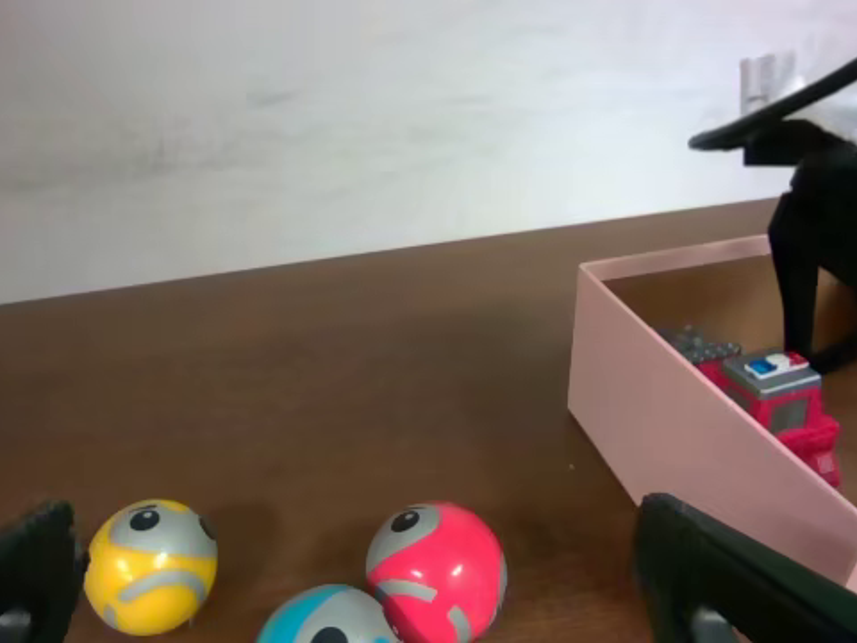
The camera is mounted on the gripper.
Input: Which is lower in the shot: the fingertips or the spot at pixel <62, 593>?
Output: The spot at pixel <62, 593>.
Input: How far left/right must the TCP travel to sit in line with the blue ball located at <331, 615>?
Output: Left: 1.1 centimetres.
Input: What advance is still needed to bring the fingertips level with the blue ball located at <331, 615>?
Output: 6.7 centimetres.
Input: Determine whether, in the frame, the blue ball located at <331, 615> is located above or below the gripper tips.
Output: Below.
